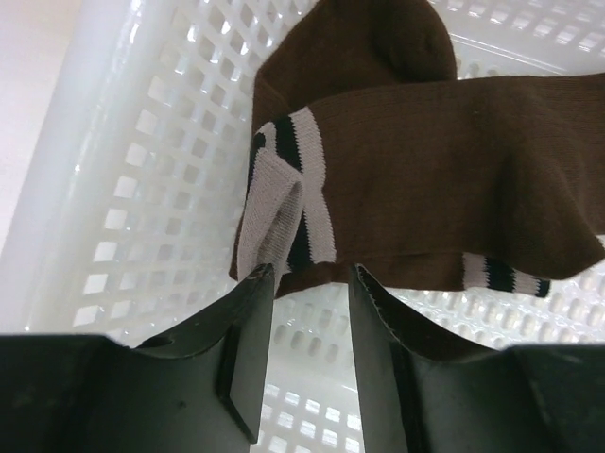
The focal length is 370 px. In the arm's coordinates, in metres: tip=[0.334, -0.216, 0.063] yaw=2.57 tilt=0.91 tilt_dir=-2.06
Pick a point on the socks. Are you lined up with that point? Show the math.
Socks: at (454, 160)
Where the gripper would land if lowered straight down: (314, 270)
Offset right in the picture ≈ 0.064 m
Offset up in the picture ≈ 0.051 m
Picture right, in the arm's axes = (cos(yaw), sin(yaw)) = (cos(2.57), sin(2.57)) = (-0.841, 0.541)
Picture up, in the arm's axes = (-sin(yaw), cos(yaw)) = (-0.541, -0.841)
Move = offset right × picture right + offset up × picture up = 0.064 × (-0.841, 0.541) + 0.051 × (-0.541, -0.841) = (-0.081, -0.008) m
New position = tip + move = (0.334, -0.216) + (-0.081, -0.008) = (0.253, -0.224) m
Distance to move = √((-0.081)² + (-0.008)²) = 0.081 m
Lined up (within 0.02 m)? 0.081 ≥ 0.02, so no
